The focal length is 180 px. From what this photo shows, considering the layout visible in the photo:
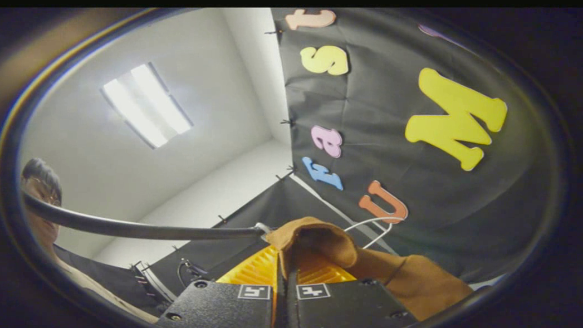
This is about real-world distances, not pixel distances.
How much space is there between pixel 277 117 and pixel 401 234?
154.2cm

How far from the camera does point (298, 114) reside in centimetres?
91.3

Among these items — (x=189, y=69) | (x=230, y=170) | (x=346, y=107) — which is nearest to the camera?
(x=346, y=107)

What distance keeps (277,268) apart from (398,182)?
76.0 centimetres

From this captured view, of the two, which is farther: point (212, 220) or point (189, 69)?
point (212, 220)

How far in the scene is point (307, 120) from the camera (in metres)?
0.890

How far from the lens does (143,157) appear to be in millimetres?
1159

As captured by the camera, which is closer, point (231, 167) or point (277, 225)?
point (277, 225)

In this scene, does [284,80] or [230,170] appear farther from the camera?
[230,170]

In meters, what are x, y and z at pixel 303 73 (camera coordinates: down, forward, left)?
(-0.437, 0.663, -0.053)

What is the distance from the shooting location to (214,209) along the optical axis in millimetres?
1599

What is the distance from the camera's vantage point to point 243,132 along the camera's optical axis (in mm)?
1869

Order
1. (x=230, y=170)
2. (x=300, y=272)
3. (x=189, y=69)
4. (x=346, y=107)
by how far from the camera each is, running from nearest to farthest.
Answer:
1. (x=300, y=272)
2. (x=346, y=107)
3. (x=189, y=69)
4. (x=230, y=170)

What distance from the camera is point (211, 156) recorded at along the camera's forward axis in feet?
5.805

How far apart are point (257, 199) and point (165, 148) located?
3.380 ft

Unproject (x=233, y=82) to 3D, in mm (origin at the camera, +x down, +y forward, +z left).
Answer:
(-846, 1384, 504)

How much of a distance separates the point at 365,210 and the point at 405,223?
1.036ft

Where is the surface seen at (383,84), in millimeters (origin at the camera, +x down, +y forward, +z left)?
(-289, 447, -284)

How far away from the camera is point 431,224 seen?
2.027 feet

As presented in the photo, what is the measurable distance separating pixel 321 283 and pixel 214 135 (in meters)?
1.793

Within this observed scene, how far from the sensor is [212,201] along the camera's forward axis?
1.657 meters

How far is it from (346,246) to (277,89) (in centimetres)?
144.9

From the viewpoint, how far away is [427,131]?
0.423 meters
